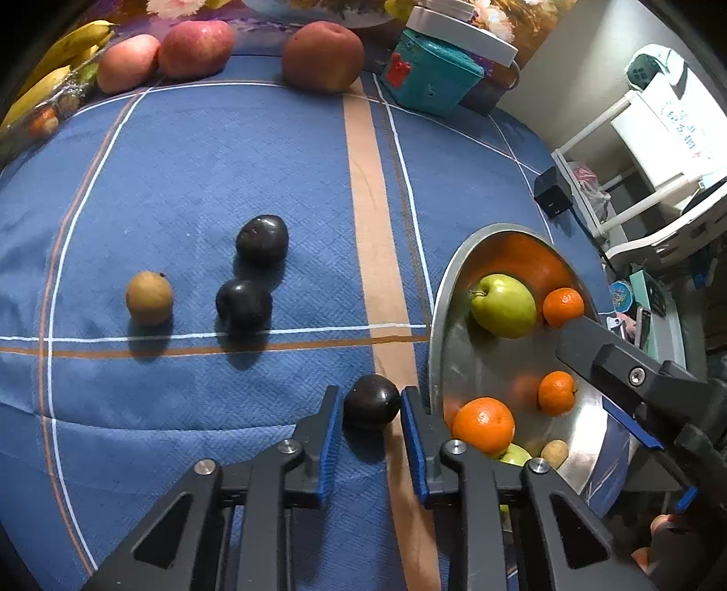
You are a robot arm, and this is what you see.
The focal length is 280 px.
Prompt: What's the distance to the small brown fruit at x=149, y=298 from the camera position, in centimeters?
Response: 9.3 cm

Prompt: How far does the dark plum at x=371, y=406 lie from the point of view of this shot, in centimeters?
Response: 11.9 cm

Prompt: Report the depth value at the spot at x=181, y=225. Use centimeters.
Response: 12.3 cm

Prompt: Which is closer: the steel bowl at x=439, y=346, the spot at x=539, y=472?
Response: the spot at x=539, y=472

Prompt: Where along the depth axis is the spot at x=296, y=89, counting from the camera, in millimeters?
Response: 181 mm

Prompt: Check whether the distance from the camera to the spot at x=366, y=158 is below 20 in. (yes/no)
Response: yes

